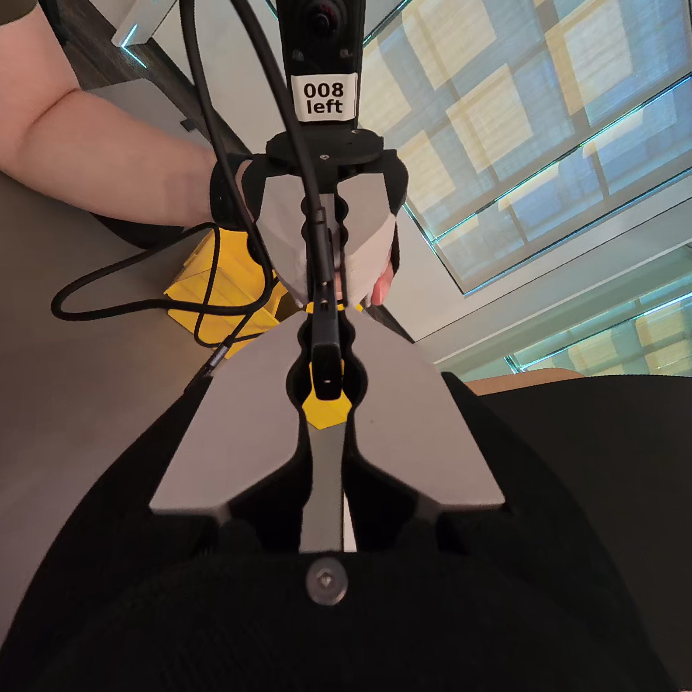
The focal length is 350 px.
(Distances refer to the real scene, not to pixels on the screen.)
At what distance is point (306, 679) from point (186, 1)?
7.46 inches

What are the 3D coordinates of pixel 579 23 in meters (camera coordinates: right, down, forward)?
(1.488, -2.066, 2.260)

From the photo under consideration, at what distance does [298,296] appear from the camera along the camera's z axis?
14.8 cm

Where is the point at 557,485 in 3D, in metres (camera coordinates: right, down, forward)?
(0.040, 0.027, 0.070)

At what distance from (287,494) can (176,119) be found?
29.11 inches

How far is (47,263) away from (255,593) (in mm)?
374

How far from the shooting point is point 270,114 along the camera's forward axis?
8.091 ft

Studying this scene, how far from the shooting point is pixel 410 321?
3.782 meters

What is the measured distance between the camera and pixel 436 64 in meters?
2.378

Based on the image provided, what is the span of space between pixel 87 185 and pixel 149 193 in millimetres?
52

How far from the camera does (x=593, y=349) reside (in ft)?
13.775

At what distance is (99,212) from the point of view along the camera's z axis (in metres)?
0.314

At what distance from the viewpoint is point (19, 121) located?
0.267 meters

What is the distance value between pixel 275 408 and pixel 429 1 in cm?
305.4

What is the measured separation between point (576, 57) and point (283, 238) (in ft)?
10.890

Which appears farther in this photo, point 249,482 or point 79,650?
point 249,482

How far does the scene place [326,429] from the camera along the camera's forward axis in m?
0.540

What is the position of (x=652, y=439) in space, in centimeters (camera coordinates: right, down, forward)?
(34.0, 10.4, 40.9)

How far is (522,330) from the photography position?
3579 mm
